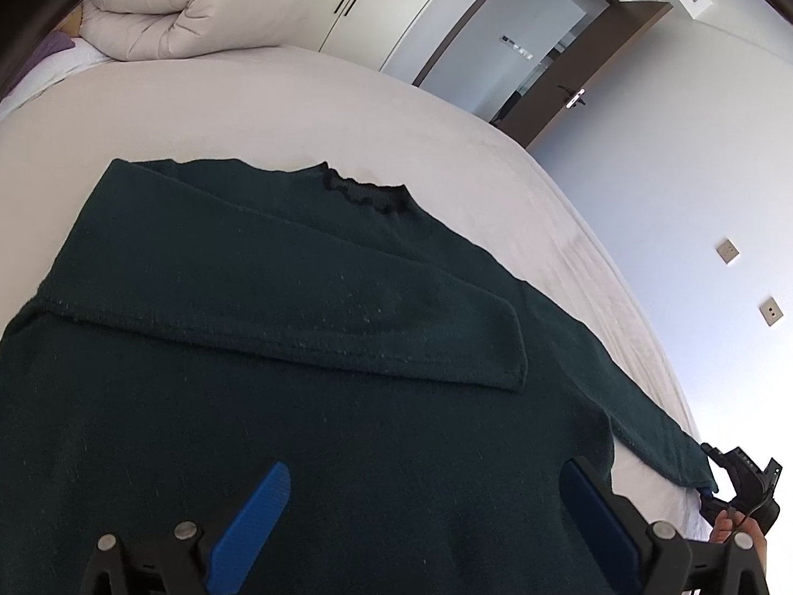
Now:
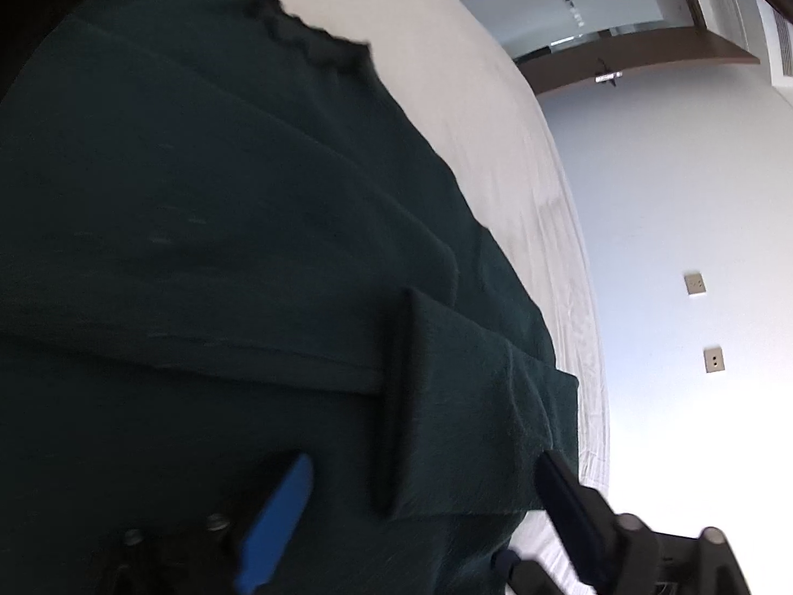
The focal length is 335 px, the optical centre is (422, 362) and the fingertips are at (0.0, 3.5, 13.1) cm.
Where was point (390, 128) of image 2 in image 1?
[441, 238]
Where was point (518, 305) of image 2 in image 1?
[564, 324]
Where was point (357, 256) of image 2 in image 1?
[455, 313]
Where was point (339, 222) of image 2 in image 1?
[439, 298]
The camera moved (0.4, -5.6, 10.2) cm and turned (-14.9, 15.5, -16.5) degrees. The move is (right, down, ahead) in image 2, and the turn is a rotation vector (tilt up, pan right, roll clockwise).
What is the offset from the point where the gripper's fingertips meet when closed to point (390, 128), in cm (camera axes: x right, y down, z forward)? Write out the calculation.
Same point in image 1: (441, 238)
Lens distortion: too large to triangulate
Depth by eye ~ 15.3 cm
Right of the camera ~ -1.7 cm
Down from the camera ~ -13.1 cm
From the fingertips = (right, down, depth) - fingertips = (-1.7, -13.1, 15.3) - (0.0, 3.5, 13.1) = (-1.7, -16.6, 2.2) cm
Between the fingers? no
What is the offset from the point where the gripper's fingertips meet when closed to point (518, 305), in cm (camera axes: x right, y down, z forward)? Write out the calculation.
Same point in image 1: (564, 324)
Lens distortion: too large to triangulate
Depth by eye ~ 25.9 cm
Right of the camera ~ 7.8 cm
Down from the camera ~ -4.6 cm
From the fingertips = (right, down, depth) - fingertips = (7.8, -4.6, 25.9) - (0.0, 3.5, 13.1) = (7.8, -8.1, 12.8) cm
Between the fingers? no
